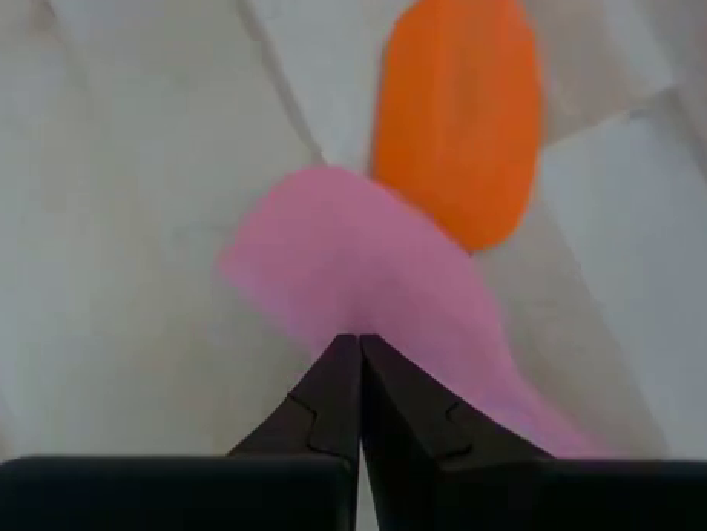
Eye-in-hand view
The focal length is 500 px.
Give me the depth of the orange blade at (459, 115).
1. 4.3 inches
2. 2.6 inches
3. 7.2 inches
1
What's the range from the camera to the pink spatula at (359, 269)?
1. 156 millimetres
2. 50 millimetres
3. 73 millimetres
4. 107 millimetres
4
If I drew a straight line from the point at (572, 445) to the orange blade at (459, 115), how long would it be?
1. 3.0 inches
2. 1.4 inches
1
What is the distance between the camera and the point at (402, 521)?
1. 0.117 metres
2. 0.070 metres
2
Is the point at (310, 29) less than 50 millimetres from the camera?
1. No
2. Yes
1
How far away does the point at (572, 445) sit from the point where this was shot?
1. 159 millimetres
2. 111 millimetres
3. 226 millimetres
2
